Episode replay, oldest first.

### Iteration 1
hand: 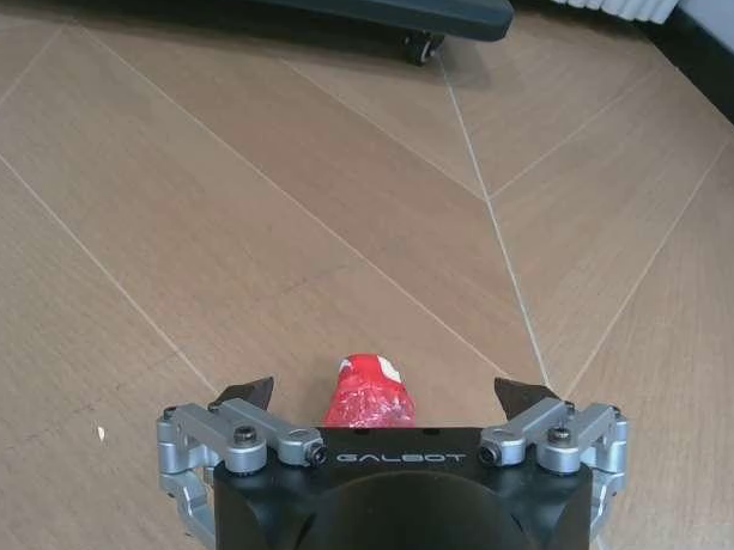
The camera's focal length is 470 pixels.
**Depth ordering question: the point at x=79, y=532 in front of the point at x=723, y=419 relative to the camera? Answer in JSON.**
{"value": true}

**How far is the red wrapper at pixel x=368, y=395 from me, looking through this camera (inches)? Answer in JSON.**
{"value_in": 8.7}

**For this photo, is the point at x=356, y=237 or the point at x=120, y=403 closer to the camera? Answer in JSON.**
{"value": "point at x=120, y=403"}


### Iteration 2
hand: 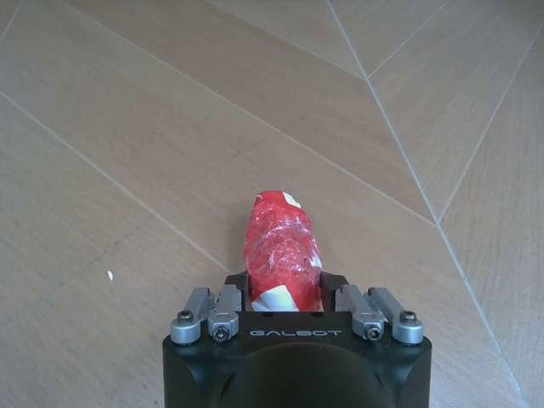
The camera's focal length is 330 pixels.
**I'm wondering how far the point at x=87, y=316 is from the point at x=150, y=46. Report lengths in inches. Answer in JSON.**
{"value_in": 11.9}

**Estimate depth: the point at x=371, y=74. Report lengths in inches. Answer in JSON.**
{"value_in": 15.4}

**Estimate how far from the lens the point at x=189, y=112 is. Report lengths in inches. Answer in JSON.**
{"value_in": 12.7}

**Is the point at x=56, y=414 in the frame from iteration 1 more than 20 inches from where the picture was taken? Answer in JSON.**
{"value": false}

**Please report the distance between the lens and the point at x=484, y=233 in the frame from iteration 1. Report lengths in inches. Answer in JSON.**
{"value_in": 15.2}

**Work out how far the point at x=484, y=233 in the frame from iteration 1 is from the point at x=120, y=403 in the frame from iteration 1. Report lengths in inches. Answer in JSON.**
{"value_in": 11.3}

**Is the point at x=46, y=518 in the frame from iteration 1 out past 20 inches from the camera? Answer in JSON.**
{"value": false}

